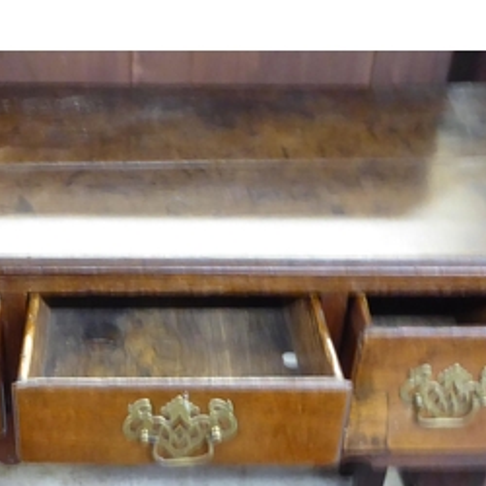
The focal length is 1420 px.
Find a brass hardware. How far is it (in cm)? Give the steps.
Position in the image: (181, 430)
Endpoints: (125, 428), (238, 428)
Size in pixels = 238 - 125 = 113 px
Actual size ≈ 10.5 cm
Depth = focal length * actual size / size in pixels = 1420 * 10.5 / 113 = 131.9 cm
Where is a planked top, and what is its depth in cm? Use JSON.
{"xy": [170, 185], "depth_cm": 141.8}
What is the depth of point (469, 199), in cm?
140.2
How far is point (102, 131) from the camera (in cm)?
152.1
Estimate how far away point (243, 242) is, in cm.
133.4
